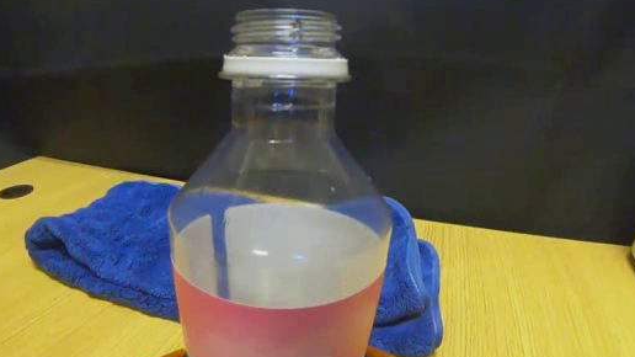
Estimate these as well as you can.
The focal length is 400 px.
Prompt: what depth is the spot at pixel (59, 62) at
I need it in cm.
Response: 49.6

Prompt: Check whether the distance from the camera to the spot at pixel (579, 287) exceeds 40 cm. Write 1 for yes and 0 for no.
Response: 0

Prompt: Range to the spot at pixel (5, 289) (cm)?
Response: 25.5

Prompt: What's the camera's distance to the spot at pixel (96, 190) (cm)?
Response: 48.3

